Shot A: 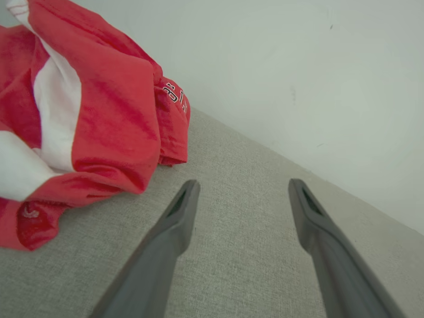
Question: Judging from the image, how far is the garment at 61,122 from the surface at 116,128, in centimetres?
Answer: 3.4

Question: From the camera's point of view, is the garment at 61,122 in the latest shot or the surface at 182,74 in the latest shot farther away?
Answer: surface at 182,74 in the latest shot

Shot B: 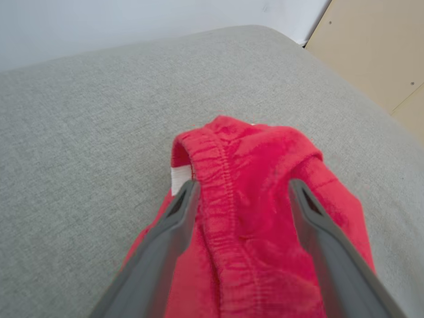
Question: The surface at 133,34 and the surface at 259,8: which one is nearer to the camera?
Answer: surface at 133,34

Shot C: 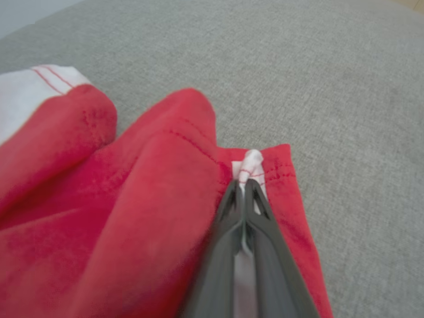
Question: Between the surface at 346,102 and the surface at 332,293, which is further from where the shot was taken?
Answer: surface at 346,102

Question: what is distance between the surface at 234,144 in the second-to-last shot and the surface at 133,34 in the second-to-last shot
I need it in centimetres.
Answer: 47.3

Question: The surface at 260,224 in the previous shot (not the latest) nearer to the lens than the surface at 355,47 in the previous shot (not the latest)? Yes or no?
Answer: Yes

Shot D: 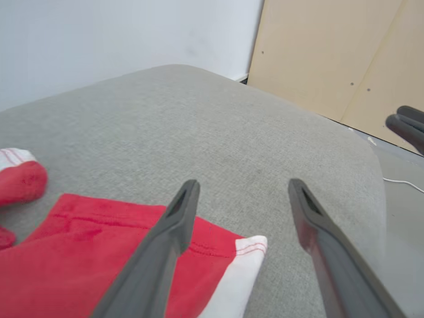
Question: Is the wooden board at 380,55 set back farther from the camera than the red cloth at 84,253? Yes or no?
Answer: Yes

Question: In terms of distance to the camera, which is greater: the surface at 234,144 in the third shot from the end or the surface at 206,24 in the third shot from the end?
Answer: surface at 206,24 in the third shot from the end

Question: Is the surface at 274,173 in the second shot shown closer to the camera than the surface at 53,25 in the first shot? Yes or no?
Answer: Yes

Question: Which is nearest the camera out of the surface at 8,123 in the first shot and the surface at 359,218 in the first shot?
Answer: surface at 8,123 in the first shot

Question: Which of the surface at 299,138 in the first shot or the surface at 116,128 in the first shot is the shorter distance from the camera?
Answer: surface at 116,128 in the first shot

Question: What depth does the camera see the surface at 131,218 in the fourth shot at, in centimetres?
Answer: 15.9

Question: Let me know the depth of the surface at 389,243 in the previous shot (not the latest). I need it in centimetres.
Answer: 8.6

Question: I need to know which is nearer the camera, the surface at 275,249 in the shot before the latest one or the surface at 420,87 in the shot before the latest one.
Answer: surface at 275,249 in the shot before the latest one

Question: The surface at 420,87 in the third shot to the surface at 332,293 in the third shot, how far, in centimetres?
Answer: 17.4

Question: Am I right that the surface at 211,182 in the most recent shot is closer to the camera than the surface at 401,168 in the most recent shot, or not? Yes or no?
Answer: Yes

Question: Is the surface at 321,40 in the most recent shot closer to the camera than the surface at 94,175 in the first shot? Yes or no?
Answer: No

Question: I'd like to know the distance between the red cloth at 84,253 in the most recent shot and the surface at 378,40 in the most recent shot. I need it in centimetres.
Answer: 118.8

